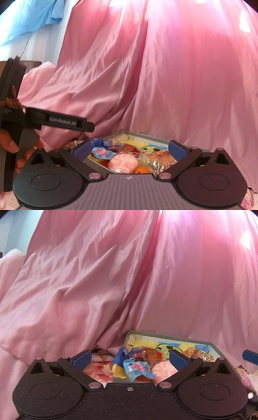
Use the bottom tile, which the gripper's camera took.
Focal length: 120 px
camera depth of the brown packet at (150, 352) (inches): 13
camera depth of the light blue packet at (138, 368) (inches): 9
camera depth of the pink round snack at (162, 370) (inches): 9
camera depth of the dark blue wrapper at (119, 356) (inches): 11
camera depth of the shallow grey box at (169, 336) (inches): 17
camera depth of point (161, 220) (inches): 12
